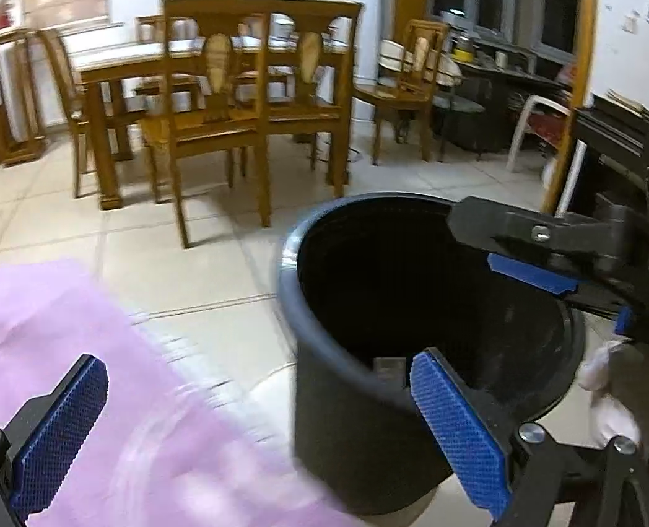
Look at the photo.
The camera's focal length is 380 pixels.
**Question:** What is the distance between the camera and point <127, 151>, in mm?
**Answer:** 2309 mm

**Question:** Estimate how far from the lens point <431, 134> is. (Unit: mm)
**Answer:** 3107 mm

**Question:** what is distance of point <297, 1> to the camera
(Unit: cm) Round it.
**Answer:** 124 cm

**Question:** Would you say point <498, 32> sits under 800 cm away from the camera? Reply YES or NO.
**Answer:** YES

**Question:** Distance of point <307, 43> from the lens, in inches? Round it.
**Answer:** 58 in

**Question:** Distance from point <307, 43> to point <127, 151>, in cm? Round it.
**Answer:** 156 cm

